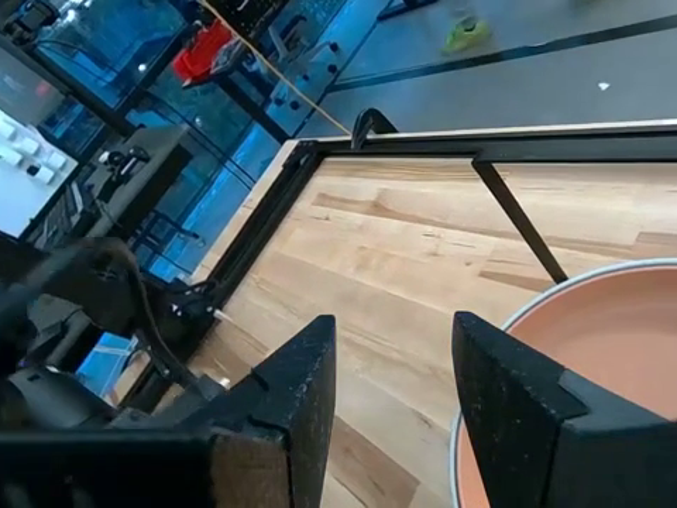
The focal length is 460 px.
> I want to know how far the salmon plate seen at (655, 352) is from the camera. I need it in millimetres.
about 219 mm
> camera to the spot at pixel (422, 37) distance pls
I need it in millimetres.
about 2825 mm
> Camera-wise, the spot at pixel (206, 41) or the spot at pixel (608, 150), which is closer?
the spot at pixel (608, 150)
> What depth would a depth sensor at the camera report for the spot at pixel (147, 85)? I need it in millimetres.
about 3173 mm
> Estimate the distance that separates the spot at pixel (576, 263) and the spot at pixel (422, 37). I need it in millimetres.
about 2833 mm
